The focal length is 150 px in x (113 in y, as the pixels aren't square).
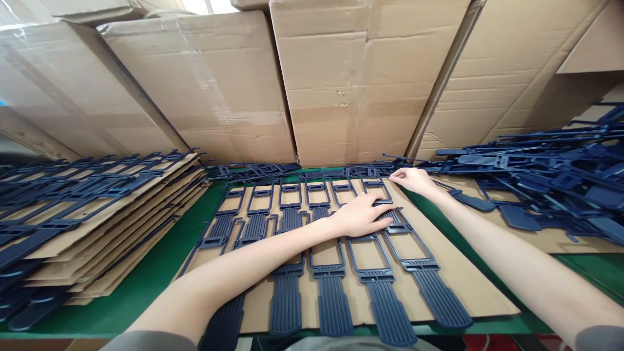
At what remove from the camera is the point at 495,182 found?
37.7cm

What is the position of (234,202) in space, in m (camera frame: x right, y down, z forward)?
(-0.204, 0.088, 0.388)

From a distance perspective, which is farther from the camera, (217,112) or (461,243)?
(217,112)

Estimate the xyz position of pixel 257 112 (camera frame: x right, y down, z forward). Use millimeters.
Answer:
(-163, -235, 429)

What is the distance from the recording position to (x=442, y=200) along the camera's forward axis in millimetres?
293

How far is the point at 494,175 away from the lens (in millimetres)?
380

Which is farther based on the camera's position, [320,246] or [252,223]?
[252,223]

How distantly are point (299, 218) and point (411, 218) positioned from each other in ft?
0.750

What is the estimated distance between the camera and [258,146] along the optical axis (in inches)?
20.41

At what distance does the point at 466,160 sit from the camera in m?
0.401

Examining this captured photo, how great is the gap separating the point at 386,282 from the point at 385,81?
1.662ft

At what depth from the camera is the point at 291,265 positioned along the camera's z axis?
9.41 inches

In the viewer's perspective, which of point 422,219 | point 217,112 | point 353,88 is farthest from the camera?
point 217,112

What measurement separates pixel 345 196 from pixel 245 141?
0.390 meters

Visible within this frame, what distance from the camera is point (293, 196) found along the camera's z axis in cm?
39.1

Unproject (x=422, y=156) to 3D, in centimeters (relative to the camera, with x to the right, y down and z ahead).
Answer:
(34.0, -8.1, 48.7)

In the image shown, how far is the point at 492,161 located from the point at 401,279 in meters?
0.421

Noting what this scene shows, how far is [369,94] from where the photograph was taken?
380 millimetres

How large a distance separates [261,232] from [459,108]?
613 mm

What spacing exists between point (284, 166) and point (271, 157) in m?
0.071

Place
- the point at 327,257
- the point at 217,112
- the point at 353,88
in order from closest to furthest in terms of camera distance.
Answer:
the point at 327,257 < the point at 353,88 < the point at 217,112

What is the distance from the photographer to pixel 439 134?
0.447m
